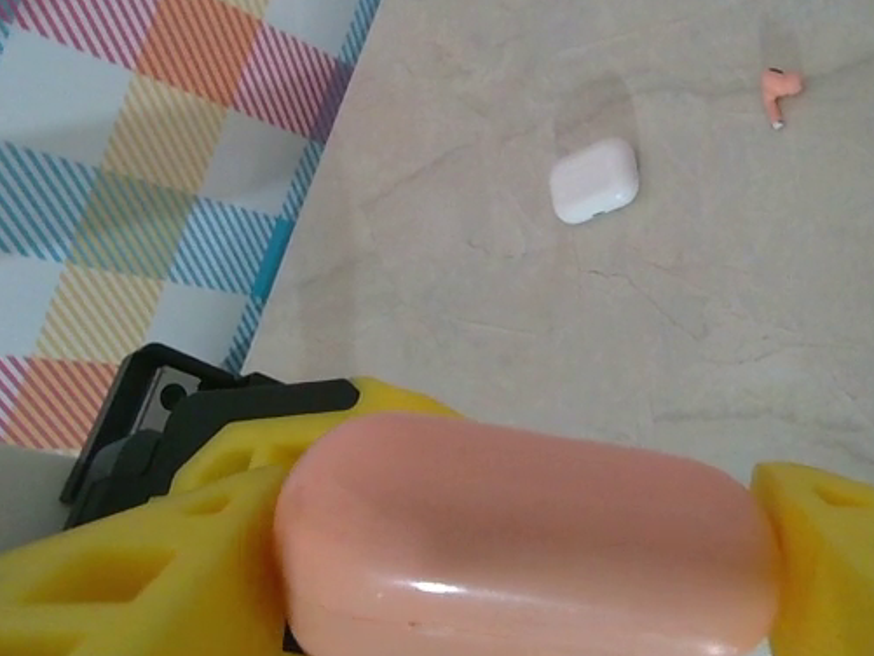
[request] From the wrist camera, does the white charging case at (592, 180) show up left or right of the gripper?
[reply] right
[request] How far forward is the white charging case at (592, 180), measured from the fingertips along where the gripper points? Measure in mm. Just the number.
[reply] 325
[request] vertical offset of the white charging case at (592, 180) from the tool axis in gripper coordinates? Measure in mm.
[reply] down 77
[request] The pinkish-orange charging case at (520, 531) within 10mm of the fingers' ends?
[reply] Nope
